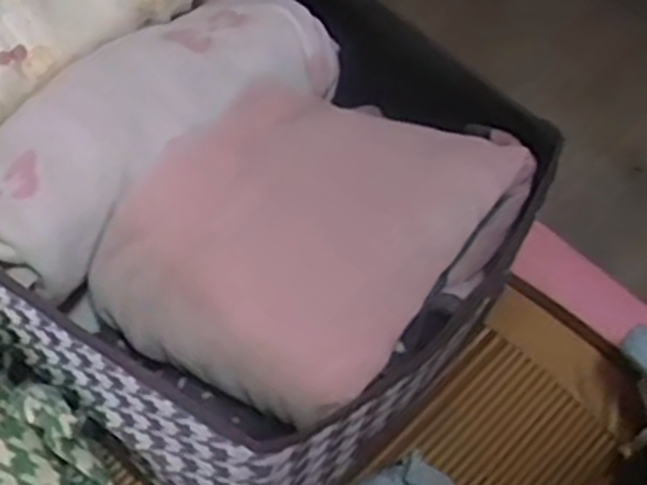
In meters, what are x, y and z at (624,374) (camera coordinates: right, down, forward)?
(0.214, 0.094, 0.624)

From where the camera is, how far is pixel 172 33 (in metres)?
0.562

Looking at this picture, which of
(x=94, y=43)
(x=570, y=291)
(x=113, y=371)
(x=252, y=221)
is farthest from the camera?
(x=570, y=291)

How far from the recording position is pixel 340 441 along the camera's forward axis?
1.486 ft

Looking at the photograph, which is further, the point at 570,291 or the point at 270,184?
the point at 570,291

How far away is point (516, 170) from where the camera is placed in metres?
0.506

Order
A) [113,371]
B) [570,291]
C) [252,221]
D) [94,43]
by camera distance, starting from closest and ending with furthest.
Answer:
[113,371] → [252,221] → [94,43] → [570,291]

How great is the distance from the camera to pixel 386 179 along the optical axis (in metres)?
0.503

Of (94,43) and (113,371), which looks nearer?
(113,371)

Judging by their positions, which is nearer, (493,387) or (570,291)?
(493,387)

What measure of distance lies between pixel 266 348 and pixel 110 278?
0.112m

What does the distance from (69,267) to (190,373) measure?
9.0cm

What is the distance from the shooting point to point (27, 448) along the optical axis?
494 millimetres

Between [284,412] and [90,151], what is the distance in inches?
7.39

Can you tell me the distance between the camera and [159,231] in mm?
491

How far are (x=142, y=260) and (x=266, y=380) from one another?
105mm

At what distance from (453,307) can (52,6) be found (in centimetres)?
33.2

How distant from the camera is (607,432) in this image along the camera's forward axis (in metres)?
0.618

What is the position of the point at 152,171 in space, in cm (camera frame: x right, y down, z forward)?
(-10.0, -4.1, 50.5)

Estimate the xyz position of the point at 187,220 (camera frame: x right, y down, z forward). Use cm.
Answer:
(-7.6, -1.2, 48.7)

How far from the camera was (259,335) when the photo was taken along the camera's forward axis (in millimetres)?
456

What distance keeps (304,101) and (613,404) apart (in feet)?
1.004

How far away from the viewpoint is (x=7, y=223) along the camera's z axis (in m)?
0.479
